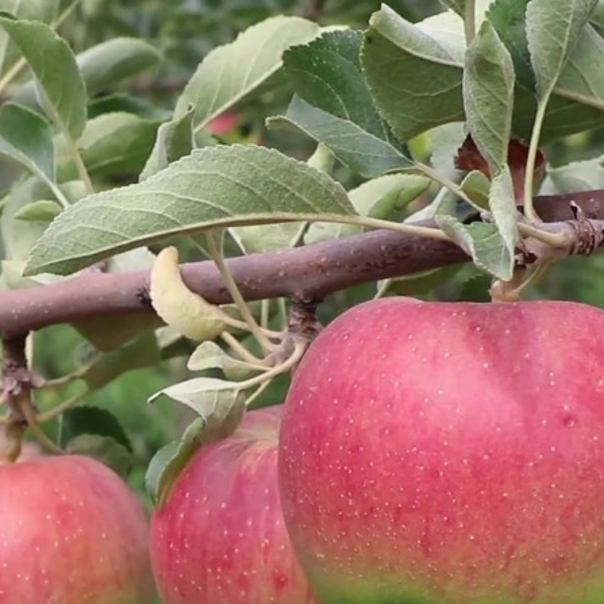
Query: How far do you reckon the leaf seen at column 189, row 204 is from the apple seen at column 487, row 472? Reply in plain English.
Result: ~80 mm
